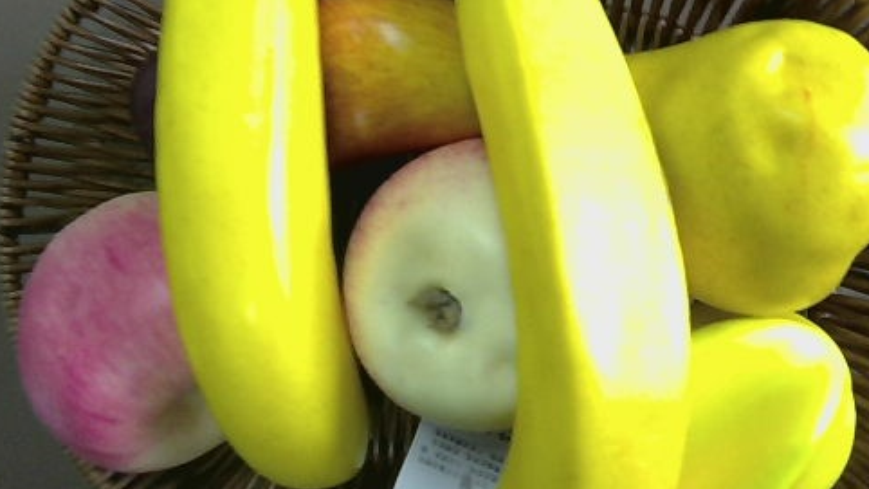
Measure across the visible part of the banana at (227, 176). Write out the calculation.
Real size ≈ 4.1 cm
Edge pixels: (158, 185), (324, 165)
Size in pixels = √((324 − 158)² + (185 − 165)²) = 167 px
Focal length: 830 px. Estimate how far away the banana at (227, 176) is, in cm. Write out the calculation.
Distance = focal length × real size / size in pixels = 830 × 4.1 / 167 = 20.4 cm
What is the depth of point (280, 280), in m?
0.203
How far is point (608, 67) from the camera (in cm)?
20.3
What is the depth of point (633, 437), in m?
0.178
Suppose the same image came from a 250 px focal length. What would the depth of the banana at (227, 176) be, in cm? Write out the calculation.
Distance = focal length × real size / size in pixels = 250 × 4.1 / 167 = 6.1 cm
